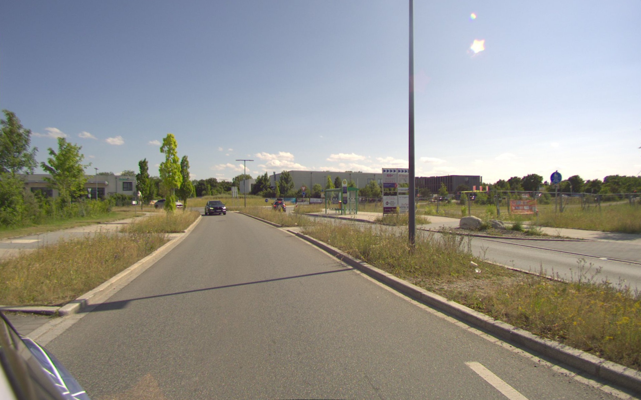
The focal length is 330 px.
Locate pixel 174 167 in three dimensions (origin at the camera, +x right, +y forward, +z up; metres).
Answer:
(-9.78, 23.11, 2.11)

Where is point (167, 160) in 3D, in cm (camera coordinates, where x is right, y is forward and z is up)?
(-1033, 2321, 258)

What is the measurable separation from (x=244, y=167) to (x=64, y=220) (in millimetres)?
26277

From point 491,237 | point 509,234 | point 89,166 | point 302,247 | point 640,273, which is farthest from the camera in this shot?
point 89,166

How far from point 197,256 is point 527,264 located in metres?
8.14

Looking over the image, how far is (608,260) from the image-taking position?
8032mm

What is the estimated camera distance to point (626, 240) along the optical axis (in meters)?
11.2

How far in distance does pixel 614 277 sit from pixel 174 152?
23.6 m

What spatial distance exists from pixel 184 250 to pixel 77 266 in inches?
159

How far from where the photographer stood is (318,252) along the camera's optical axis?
9371 millimetres

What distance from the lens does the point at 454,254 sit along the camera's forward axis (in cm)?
666

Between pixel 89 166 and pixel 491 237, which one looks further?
pixel 89 166

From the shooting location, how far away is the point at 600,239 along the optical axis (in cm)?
1177

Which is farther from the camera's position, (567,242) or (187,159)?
(187,159)

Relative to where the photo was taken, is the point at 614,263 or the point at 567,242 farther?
the point at 567,242

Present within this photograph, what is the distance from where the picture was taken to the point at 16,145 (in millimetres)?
20105

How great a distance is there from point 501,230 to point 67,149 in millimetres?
31124

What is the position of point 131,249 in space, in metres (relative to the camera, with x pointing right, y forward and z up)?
(-4.75, 8.60, -1.26)

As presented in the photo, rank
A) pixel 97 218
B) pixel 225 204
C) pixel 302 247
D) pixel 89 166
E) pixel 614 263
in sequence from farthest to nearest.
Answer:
pixel 225 204 > pixel 89 166 > pixel 97 218 > pixel 302 247 > pixel 614 263

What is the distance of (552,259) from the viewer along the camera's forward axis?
26.6ft

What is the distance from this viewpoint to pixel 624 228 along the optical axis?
13455 mm

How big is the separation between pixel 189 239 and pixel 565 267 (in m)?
12.8

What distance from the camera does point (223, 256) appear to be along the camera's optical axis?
9.09 m
